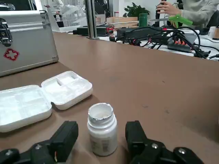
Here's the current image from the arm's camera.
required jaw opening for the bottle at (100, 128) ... 0.030 m.
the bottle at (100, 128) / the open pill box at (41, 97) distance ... 0.159 m.
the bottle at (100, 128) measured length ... 0.060 m.
